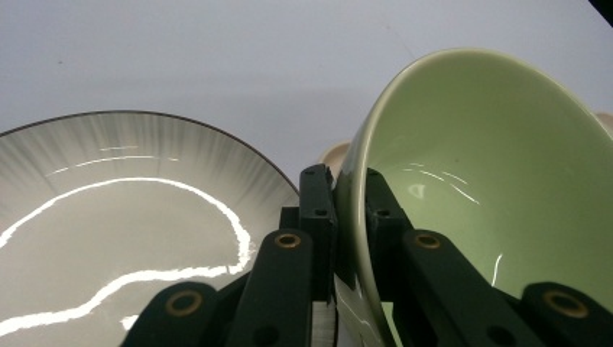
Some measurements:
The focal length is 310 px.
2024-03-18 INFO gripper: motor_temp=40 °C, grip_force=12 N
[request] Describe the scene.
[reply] A black two-fingered gripper is holding a glossy bowl by its rim. To the left is a shiny round dish with a dark rim, resting on a plain pale surface. Small bits of something beige peek out from behind the bowl.
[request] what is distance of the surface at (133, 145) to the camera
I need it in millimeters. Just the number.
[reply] 164
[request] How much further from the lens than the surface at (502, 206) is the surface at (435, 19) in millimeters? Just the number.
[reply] 219
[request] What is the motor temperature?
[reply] 40 °C
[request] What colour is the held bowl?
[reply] The held bowl is light green.
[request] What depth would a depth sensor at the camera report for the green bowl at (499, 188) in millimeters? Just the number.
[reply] 129
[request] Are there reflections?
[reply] Yes, bright light reflections show on the glossy dishes.
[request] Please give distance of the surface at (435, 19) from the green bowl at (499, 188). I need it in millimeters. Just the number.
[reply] 289
